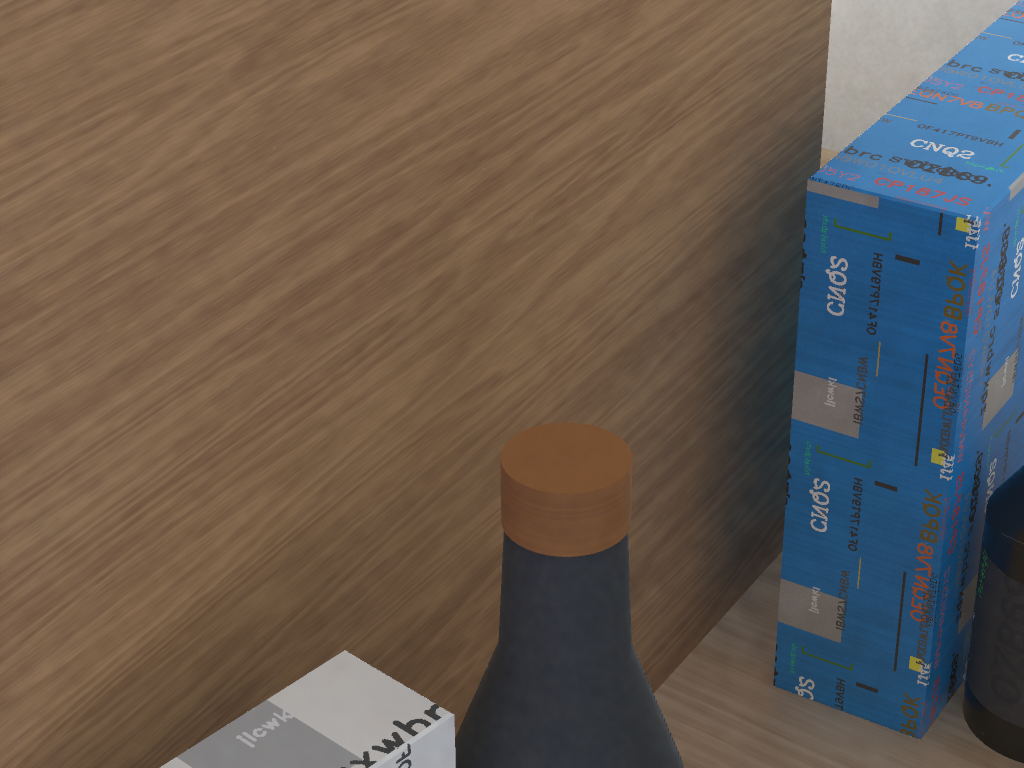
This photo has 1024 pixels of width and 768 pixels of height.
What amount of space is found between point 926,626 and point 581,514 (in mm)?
289

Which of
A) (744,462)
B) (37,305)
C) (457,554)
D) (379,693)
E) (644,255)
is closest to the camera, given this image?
(37,305)

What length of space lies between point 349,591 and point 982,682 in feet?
0.890

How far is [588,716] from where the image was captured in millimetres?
524

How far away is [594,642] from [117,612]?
109 mm

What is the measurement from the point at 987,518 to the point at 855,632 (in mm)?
62

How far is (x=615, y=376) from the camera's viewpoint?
0.702 metres

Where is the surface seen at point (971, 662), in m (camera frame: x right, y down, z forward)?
(0.159, 0.096, 0.776)

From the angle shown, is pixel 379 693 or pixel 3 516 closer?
pixel 3 516

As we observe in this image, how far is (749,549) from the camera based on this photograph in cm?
84.6

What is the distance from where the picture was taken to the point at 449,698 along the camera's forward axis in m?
0.664

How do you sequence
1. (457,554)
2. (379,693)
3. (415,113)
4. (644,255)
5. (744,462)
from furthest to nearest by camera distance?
(744,462)
(644,255)
(457,554)
(415,113)
(379,693)

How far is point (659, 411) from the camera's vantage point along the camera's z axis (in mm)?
739

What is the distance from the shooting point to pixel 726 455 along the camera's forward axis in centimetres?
80.0

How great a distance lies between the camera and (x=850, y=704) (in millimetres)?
788

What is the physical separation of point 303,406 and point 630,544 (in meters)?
0.221

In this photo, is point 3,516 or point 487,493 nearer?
point 3,516

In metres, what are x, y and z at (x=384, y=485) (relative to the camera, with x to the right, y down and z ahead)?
(-0.034, 0.027, 0.597)

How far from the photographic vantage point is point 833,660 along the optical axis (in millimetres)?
783

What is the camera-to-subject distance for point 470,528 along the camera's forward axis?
64.6 cm

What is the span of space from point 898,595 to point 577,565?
0.904 ft

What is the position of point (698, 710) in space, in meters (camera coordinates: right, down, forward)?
(0.066, 0.116, 0.794)

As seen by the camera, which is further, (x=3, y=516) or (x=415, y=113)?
(x=415, y=113)
